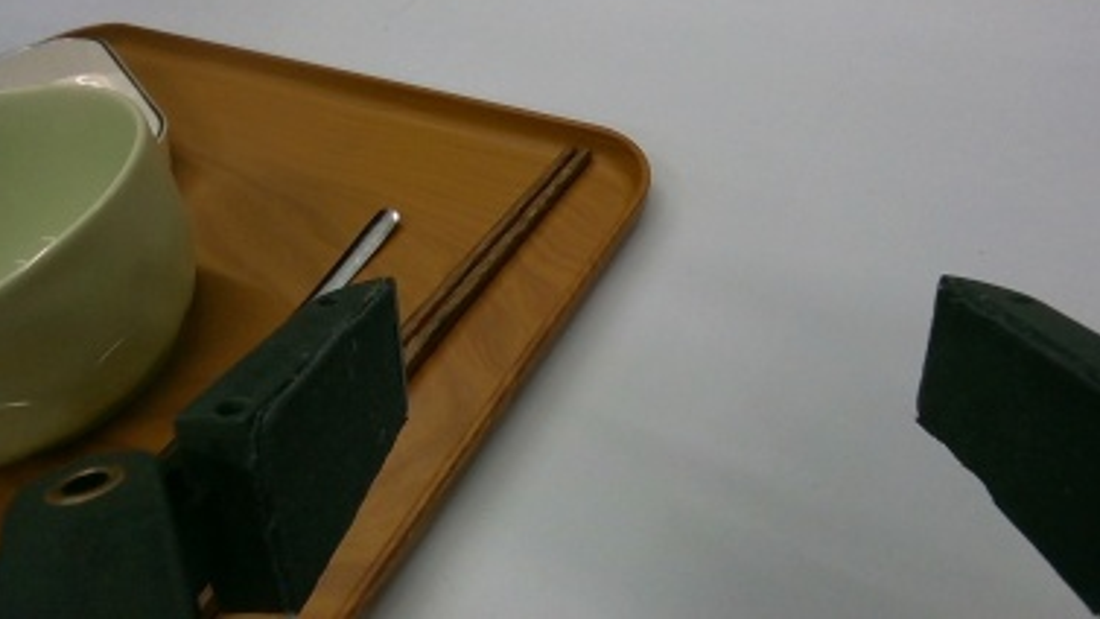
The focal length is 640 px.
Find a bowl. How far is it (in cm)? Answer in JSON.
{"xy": [91, 240], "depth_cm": 14.8}
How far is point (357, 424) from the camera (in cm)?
7.9
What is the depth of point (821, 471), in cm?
15.6
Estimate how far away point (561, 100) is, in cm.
28.2
